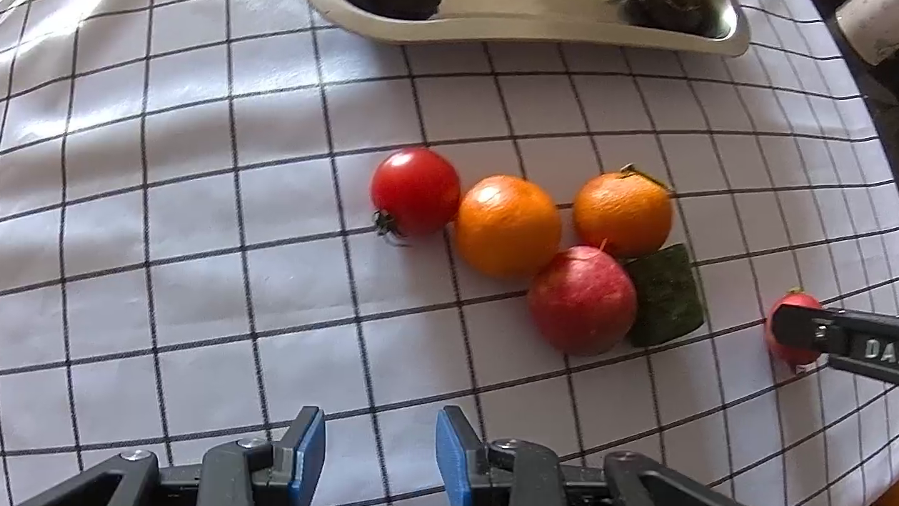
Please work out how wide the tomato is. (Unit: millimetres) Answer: roughly 34 mm
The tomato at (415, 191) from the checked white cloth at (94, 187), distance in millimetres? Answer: roughly 141 mm
